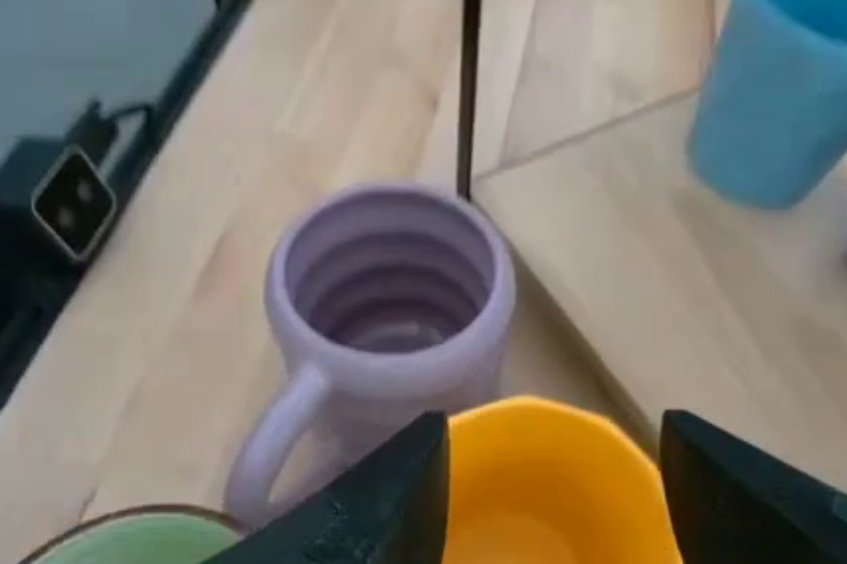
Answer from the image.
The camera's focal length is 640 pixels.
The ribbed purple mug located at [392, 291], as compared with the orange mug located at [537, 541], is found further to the left in the image.
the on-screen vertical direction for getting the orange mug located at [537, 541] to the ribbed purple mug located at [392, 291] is up
